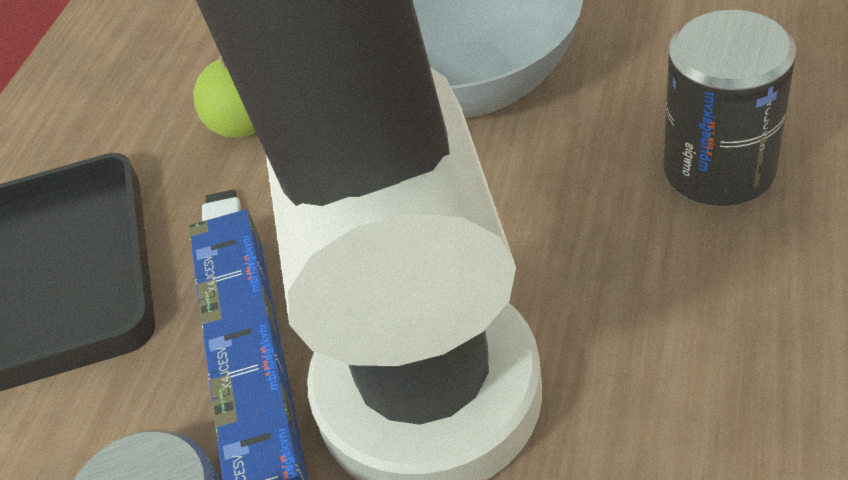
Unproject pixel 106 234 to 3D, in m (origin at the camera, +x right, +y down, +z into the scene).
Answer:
(-0.229, -0.004, 0.742)

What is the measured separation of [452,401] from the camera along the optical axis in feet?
1.82

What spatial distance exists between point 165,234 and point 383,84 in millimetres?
388

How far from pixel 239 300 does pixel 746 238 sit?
0.33 meters

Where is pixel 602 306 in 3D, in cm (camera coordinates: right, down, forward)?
(11.2, 4.2, 64.2)

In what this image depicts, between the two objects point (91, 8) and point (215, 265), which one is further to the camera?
point (91, 8)

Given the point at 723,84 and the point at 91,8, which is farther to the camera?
the point at 91,8

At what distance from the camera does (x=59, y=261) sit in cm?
73.1

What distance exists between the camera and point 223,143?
79.4cm

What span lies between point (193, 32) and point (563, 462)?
52.3cm

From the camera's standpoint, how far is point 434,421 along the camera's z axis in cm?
56.4

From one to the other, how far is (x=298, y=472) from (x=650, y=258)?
0.870 ft

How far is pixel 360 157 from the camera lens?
0.41 meters

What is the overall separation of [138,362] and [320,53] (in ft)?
1.18

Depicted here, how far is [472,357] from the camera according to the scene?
54.7 cm

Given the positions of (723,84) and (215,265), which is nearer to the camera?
(723,84)

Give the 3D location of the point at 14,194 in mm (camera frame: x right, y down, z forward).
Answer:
(-308, -34, 774)

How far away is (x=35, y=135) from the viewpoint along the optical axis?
32.80 inches

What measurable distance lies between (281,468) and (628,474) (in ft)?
0.62

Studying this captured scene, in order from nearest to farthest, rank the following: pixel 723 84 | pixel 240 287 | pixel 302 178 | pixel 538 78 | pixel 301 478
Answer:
pixel 302 178 → pixel 301 478 → pixel 723 84 → pixel 240 287 → pixel 538 78

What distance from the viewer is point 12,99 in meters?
0.87

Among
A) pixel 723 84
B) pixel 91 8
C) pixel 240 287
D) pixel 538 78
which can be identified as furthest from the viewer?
pixel 91 8

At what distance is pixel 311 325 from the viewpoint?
17.98 inches
